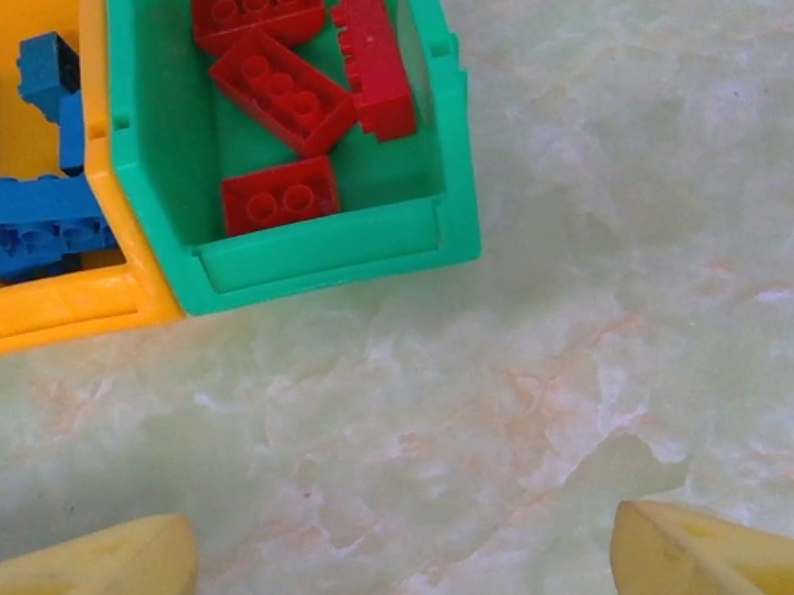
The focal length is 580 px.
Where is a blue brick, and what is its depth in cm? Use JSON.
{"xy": [49, 69], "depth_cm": 27.0}
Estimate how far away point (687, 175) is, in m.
0.251
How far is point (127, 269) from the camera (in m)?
0.223
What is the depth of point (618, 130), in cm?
26.0
